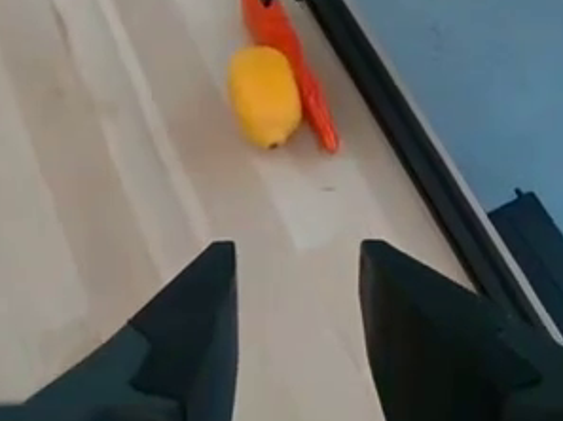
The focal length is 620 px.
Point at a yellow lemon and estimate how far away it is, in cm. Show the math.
Location: (266, 101)
Endpoints: (254, 48), (274, 147)
Span in pixels = √((274 - 254)² + (147 - 48)²) = 101 px
Real span ≈ 7.2 cm
Depth = focal length × real span / span in pixels = 620 × 7.2 / 101 = 44.2 cm
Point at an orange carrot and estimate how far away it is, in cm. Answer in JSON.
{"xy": [266, 19], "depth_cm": 46.5}
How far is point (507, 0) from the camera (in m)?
1.573
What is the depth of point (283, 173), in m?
0.446
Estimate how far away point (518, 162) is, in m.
1.386
